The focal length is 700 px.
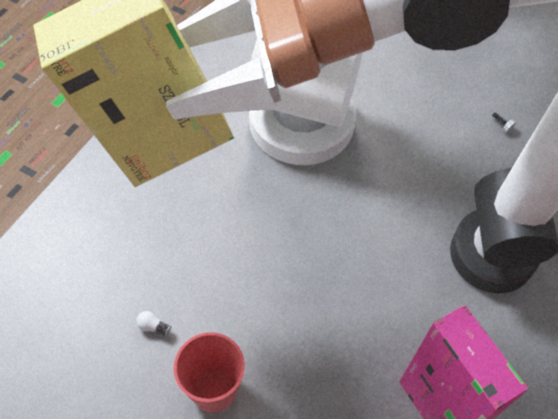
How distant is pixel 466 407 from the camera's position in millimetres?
638

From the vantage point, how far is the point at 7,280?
833 millimetres

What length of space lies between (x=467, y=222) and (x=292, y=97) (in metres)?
0.26

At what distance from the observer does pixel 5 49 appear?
1.91 meters

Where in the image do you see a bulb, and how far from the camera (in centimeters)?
(153, 324), 78.9 centimeters

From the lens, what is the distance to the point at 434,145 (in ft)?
3.10

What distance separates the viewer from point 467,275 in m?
0.83

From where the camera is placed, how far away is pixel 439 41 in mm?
548

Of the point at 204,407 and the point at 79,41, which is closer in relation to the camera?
the point at 79,41

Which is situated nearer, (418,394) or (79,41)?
(79,41)

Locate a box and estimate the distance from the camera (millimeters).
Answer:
(460, 372), 616 millimeters

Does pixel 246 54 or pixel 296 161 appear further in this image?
pixel 246 54

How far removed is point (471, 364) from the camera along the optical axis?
1.981 ft

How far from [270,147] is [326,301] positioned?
0.707 feet

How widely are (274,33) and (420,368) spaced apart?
1.202ft

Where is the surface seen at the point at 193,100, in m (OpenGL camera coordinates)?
(-0.066, 0.084, -0.542)

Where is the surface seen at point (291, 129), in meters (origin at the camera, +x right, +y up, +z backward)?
(0.016, 0.103, -0.907)

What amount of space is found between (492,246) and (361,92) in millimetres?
333

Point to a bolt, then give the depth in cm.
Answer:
(504, 122), 95.1 cm

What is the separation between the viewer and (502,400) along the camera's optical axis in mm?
589

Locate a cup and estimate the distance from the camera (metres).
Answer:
[209,370], 0.779 metres
